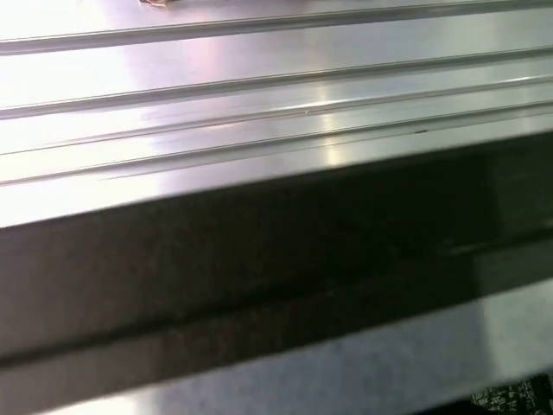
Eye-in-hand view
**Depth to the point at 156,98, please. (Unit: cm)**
19.9

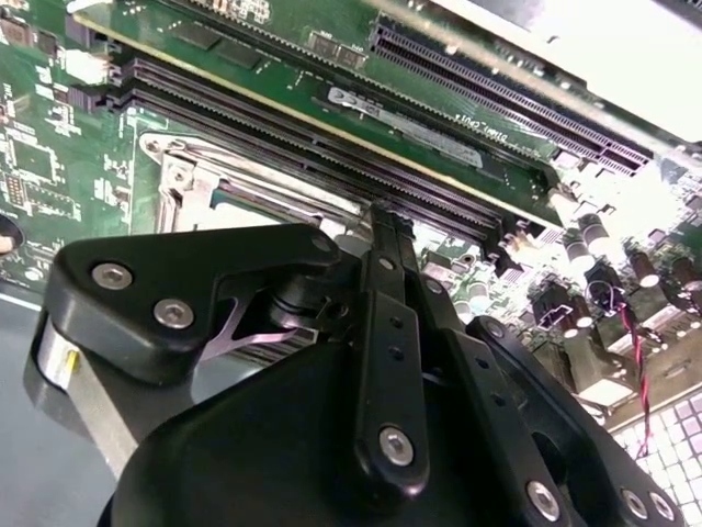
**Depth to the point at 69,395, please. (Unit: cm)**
7.5

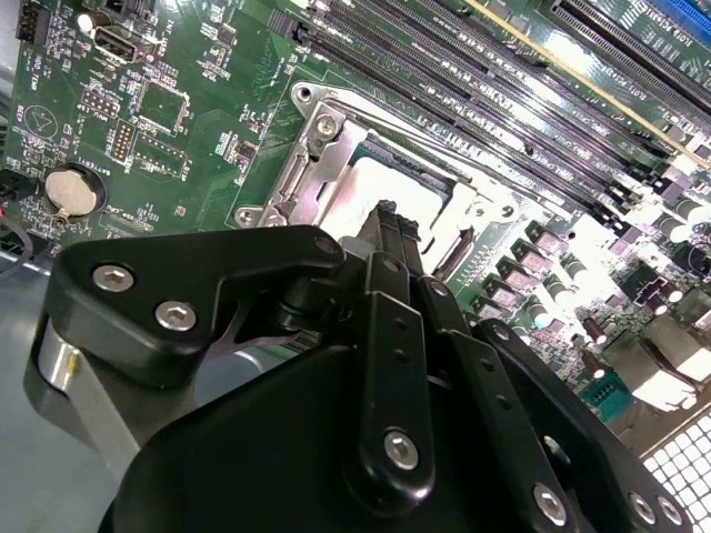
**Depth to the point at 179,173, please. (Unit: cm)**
17.8

